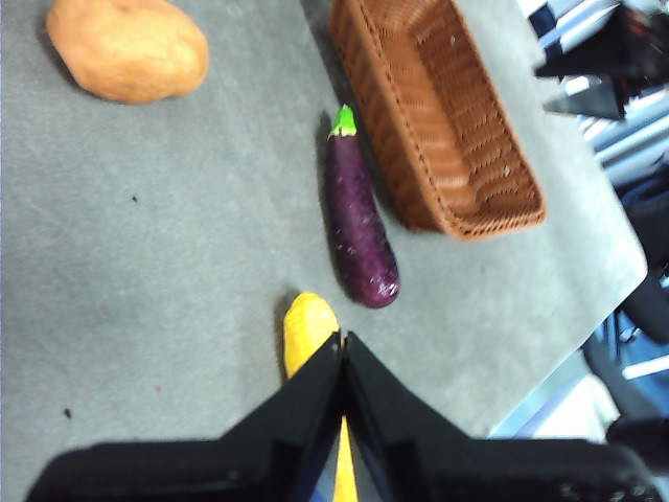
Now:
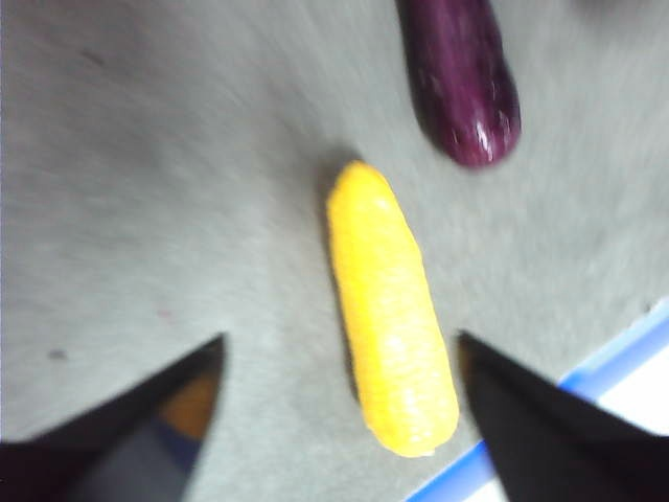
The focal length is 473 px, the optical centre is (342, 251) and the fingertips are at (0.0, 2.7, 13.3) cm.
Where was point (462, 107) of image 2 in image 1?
[369, 265]
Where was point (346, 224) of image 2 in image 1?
[301, 324]
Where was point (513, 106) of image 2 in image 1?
[397, 270]
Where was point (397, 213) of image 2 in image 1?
[334, 322]
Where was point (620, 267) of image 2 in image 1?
[464, 396]
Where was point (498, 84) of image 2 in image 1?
[387, 255]
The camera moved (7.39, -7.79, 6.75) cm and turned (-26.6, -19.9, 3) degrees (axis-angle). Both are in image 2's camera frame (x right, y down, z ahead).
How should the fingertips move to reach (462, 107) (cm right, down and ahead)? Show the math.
In image 1: (369, 265)
Lens distortion: small
With the camera's turn undone = (369, 265) rotated by (26.6, 19.9, -3) degrees = (555, 12)
Parallax in y = 12 - 107 = -95 px
Pixels from centre = 12 - 251 = -239 px
Depth = (focal length × move down - pixels from centre × move ahead) / parallax = (473 × (-7.79) - (-239) × 6.75) / (-95) = (-3684.67 - (-1613.25)) / (-95) = -2071.42 / (-95) = 21.8 cm
Right of the camera = (x - centre x) × depth / focal length = (462 - 342) × 21.8 / 473 = 5.5 cm
Down from the camera = (y - centre y) × depth / focal length = (107 - 251) × 21.8 / 473 = -6.6 cm
From the fingertips = (right, down, depth) - fingertips = (5.5, -6.6, 21.8) - (0.0, 2.7, 13.3) = (5.5, -9.3, 8.5) cm
Is that point where the fingertips would close? no
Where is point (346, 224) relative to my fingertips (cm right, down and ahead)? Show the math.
In image 1: (301, 324)
Lens distortion: small
With the camera's turn undone = (301, 324) rotated by (26.6, 19.9, -3) degrees = (471, 93)
Parallax in y = 93 - 224 = -131 px
Pixels from centre = 93 - 251 = -158 px
Depth = (focal length × move down - pixels from centre × move ahead) / parallax = (473 × (-7.79) - (-158) × 6.75) / (-131) = (-3684.67 - (-1066.5)) / (-131) = -2618.17 / (-131) = 20.0 cm
Right of the camera = (x - centre x) × depth / focal length = (346 - 342) × 20.0 / 473 = 0.2 cm
Down from the camera = (y - centre y) × depth / focal length = (224 - 251) × 20.0 / 473 = -1.1 cm
From the fingertips = (right, down, depth) - fingertips = (0.2, -1.1, 20.0) - (0.0, 2.7, 13.3) = (0.2, -3.8, 6.7) cm
Is that point where the fingertips would close? no
